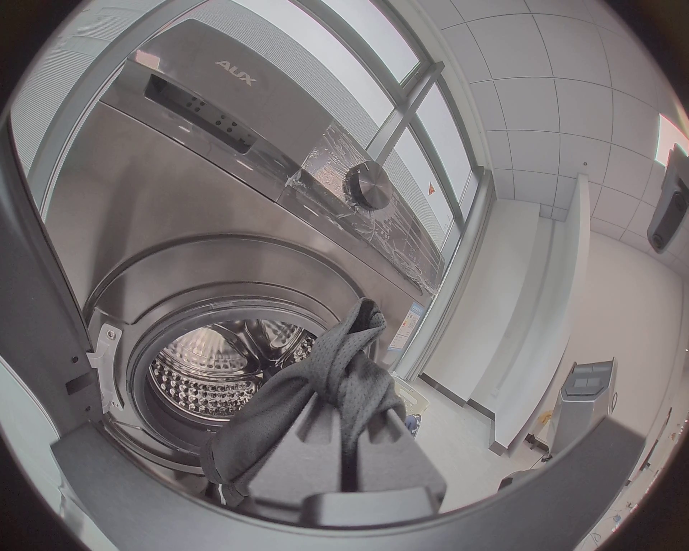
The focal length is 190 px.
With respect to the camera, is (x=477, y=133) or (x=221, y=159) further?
(x=477, y=133)

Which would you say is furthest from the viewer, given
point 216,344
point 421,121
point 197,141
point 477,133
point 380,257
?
point 477,133

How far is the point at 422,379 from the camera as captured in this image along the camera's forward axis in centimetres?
212.5

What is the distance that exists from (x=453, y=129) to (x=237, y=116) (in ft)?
7.793

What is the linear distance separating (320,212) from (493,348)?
8.408 ft

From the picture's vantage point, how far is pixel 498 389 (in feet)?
5.462

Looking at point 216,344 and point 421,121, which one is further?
point 421,121

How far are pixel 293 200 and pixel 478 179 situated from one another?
9.351ft

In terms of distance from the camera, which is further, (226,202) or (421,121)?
(421,121)

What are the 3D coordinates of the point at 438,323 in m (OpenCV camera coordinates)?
(1.048, 0.545, 1.905)

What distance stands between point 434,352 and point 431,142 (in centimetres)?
232.2

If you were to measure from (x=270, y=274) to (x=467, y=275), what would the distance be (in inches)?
98.17

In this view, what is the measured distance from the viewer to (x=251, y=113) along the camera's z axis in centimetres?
11.5

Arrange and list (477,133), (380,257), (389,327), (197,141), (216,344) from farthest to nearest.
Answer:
(477,133), (216,344), (389,327), (380,257), (197,141)

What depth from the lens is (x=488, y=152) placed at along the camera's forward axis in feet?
5.524

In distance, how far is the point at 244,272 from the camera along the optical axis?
0.568 ft

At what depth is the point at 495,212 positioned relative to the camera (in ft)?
7.237

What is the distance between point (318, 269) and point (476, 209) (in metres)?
2.552

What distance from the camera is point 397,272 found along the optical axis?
11.47 inches

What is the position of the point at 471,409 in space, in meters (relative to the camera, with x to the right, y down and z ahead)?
(1.597, 1.689, 1.729)

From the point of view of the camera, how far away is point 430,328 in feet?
6.236

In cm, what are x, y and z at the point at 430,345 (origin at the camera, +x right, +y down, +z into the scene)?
(100.4, 82.9, 197.2)

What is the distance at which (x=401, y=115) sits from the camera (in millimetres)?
995
